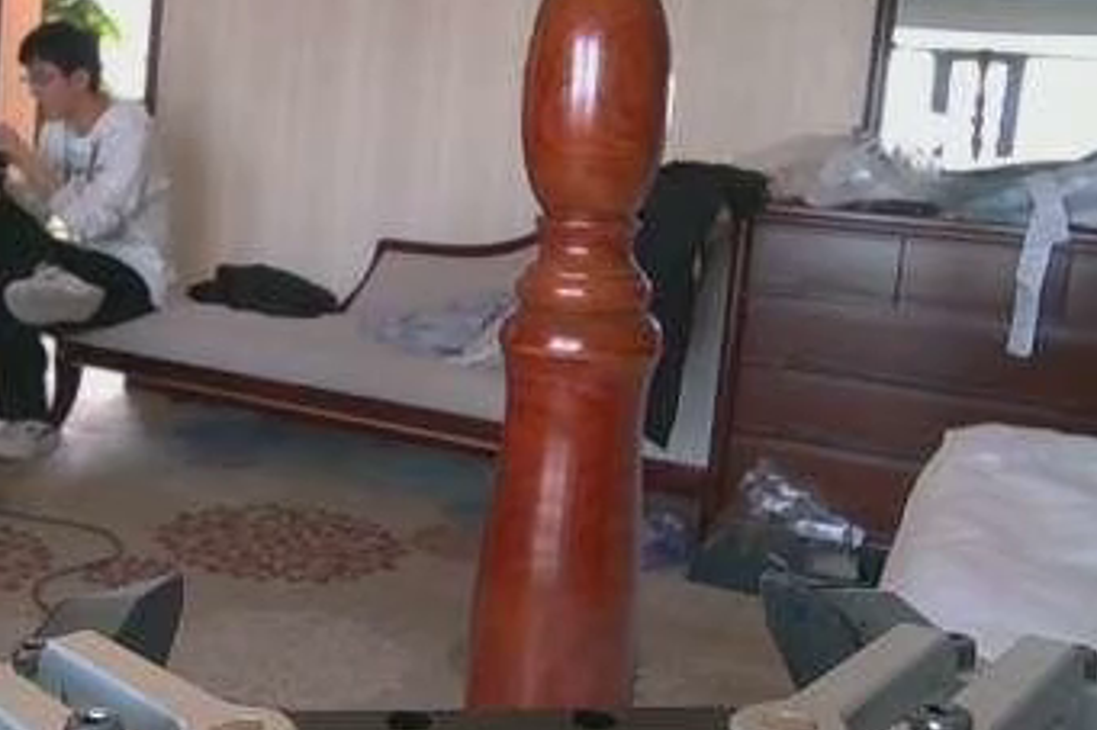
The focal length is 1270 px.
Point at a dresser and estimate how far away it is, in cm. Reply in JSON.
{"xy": [870, 323], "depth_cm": 306.2}
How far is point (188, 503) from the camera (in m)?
3.201
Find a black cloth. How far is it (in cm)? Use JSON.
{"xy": [20, 246], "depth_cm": 341.1}
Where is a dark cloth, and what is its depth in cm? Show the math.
Pixel: (262, 291)
Opposite edges: (210, 278), (336, 303)
Span in pixels = √((336 - 210)² + (303 - 278)²) = 128 px
Actual span ≈ 42.4 cm
Distance from the camera = focal length · actual span / span in pixels = 1270 · 42.4 / 128 = 420.7 cm
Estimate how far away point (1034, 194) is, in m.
2.874
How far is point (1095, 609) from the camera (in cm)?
93.3
